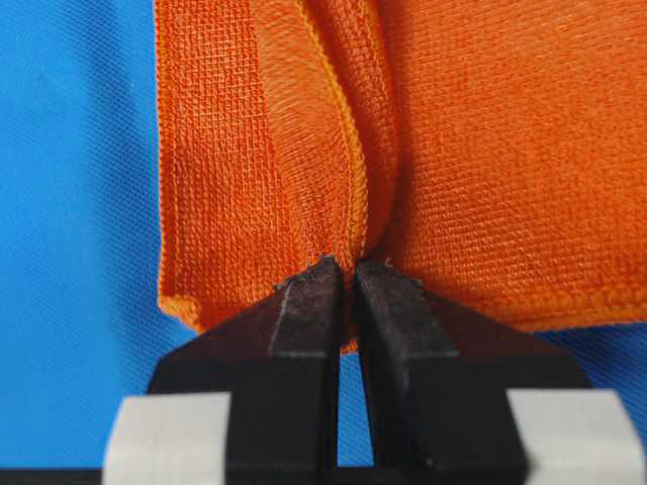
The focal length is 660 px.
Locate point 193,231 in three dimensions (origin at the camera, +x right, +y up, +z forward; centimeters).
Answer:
(-3.6, 0.6, 18.5)

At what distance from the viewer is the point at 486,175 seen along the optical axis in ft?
0.568

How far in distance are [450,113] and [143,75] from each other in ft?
0.318

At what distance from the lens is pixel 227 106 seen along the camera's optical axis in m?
0.189

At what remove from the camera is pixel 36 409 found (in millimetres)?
202

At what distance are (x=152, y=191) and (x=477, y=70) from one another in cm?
10.2

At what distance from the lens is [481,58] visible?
0.178 m

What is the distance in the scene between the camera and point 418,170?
17.6 cm

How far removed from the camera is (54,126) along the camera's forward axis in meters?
0.211

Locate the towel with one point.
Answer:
[505, 152]

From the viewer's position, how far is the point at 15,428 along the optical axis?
0.203 m

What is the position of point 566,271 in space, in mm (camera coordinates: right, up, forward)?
(63, -5, 167)

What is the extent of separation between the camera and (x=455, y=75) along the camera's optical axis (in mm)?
178

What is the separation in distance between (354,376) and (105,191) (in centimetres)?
9.6

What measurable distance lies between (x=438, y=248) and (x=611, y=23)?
75 millimetres
